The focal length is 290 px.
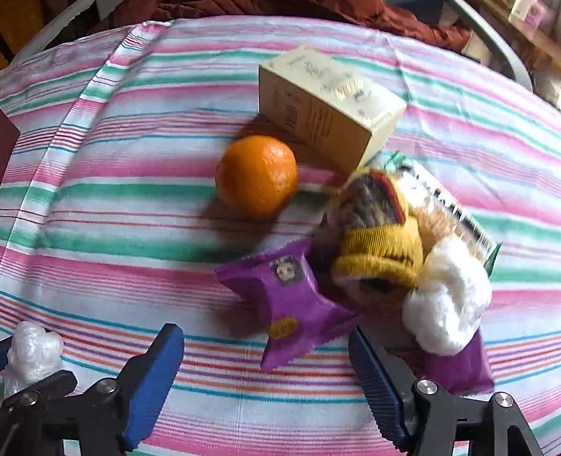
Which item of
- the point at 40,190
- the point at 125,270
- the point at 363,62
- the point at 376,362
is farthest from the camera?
the point at 363,62

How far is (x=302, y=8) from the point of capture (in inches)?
13.97

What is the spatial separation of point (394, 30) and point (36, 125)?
1.645 feet

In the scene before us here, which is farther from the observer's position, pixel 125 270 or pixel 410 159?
pixel 410 159

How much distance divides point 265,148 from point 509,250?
21.4 centimetres

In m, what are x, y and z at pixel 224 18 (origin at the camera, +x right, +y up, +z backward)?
(-0.072, 0.294, -0.319)

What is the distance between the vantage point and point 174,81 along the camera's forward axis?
0.250 m

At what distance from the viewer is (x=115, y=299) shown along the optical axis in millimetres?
159

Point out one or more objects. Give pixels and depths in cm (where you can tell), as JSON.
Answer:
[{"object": "cream box", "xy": [328, 101], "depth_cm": 17.2}, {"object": "purple snack packet", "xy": [290, 298], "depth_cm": 13.3}, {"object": "clear-wrapped snack tray", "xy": [445, 200]}]

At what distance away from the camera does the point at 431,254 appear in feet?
0.473

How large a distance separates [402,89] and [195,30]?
26.5cm

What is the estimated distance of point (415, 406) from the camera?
6.4 centimetres

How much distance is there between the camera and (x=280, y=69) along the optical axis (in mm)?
187

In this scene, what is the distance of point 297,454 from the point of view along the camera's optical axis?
12.4 cm

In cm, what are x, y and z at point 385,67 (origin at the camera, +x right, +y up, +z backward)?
(12.0, 18.3, -27.5)

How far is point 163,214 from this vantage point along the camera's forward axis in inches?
7.32

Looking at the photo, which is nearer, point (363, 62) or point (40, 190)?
point (40, 190)

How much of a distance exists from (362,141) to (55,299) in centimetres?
23.7
